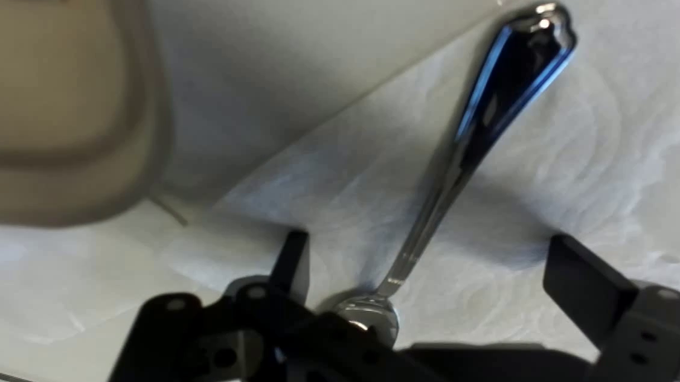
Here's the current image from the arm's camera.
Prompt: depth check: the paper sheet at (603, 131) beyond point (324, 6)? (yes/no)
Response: yes

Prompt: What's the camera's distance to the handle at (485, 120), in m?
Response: approx. 0.118 m

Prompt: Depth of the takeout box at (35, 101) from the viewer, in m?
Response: approx. 0.119 m

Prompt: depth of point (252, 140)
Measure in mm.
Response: approx. 129 mm

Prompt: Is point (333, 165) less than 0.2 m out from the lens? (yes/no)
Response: yes

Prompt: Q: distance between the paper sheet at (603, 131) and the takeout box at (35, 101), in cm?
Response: approx. 15.4 cm

